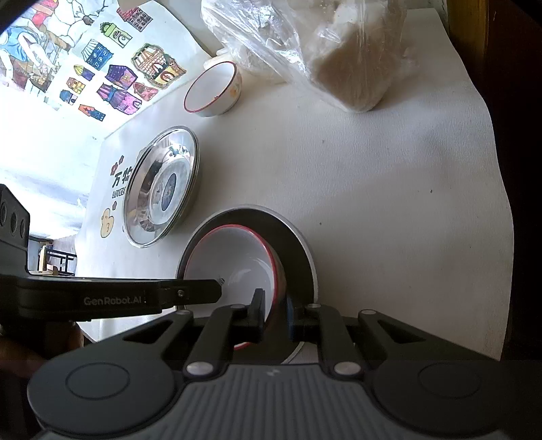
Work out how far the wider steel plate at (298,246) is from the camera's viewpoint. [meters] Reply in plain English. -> The z-distance from the camera to the wider steel plate at (298,246) is 0.143 m.
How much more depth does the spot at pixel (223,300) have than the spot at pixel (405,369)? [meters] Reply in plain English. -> Measured from the camera, the spot at pixel (223,300) sits behind the spot at pixel (405,369) by 0.119 m.
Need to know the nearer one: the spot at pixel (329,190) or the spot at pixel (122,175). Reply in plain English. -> In the comparison between the spot at pixel (329,190) and the spot at pixel (122,175), the closer to the camera is the spot at pixel (329,190).
